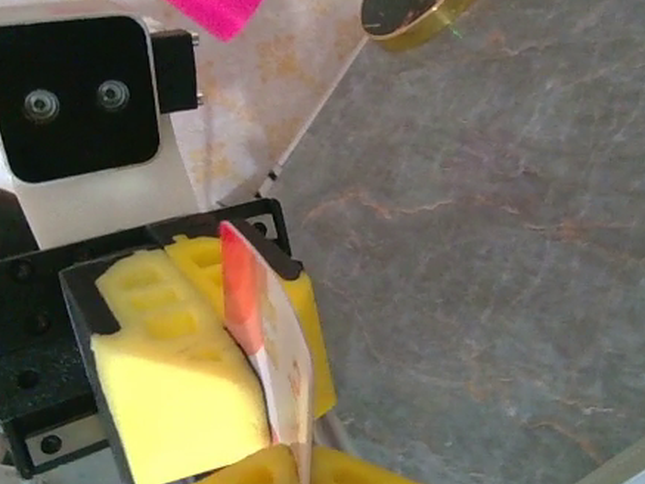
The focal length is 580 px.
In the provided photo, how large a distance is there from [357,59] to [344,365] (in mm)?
316

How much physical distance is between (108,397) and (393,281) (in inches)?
12.12

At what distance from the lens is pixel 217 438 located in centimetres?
10.9

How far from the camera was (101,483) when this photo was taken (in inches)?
25.64

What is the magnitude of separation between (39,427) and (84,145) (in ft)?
0.273

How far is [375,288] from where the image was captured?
0.419 m

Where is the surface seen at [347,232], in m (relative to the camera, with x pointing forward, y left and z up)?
(0.473, -0.020, 0.008)

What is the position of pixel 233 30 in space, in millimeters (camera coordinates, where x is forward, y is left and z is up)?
(434, 66, 158)

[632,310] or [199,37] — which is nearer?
[632,310]

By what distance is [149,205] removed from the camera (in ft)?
0.578

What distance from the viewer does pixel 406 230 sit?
41.8cm

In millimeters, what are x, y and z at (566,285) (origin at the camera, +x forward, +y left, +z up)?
(303, -127, -23)

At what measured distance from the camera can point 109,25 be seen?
0.494 ft

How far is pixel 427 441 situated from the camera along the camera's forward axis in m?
0.329

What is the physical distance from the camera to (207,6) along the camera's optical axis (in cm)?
42.5

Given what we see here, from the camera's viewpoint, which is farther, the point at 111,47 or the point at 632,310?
the point at 632,310

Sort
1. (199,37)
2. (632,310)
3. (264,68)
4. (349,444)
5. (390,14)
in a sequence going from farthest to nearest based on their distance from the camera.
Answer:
(264,68)
(199,37)
(390,14)
(349,444)
(632,310)

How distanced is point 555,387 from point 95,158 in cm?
23.7

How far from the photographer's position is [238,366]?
0.357ft

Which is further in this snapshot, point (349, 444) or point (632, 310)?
point (349, 444)

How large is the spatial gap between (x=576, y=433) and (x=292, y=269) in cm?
19.8

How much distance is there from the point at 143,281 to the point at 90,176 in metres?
0.047

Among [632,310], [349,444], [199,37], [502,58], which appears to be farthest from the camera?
[199,37]
